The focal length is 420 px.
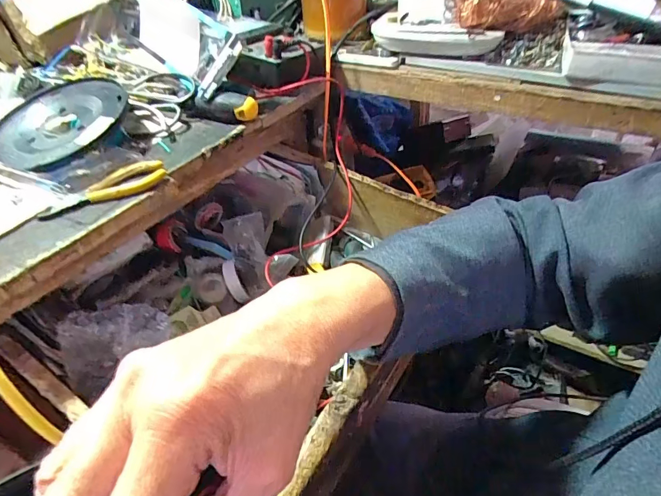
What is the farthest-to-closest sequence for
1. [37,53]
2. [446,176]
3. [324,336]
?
[446,176]
[37,53]
[324,336]

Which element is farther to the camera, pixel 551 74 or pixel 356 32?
pixel 356 32

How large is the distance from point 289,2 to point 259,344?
2.013ft

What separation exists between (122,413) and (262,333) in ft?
0.21

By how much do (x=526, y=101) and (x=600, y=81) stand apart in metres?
0.07

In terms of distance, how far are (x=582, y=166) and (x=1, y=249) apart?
93.1 cm

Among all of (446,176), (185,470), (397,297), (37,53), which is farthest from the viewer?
(446,176)

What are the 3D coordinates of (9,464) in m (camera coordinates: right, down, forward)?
(-0.281, 0.190, 0.369)

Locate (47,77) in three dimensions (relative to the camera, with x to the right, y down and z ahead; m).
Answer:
(-0.370, -0.223, 0.549)

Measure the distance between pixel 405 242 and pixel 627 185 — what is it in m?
0.15

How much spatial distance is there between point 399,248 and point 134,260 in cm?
35.7

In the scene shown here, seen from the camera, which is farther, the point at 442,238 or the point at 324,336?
the point at 442,238

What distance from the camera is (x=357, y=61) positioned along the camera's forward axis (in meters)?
0.56

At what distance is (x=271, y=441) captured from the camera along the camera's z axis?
0.578 ft

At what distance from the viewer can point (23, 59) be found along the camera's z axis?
0.56m

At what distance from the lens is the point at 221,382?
164mm

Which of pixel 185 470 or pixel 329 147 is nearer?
pixel 185 470

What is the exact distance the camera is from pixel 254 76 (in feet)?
1.79

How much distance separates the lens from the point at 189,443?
150mm

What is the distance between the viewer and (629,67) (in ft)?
1.43

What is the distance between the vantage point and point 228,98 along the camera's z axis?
1.496 ft

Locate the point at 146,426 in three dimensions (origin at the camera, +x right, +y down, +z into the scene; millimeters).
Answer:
(-66, 64, 150)

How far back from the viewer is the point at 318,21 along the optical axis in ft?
1.96
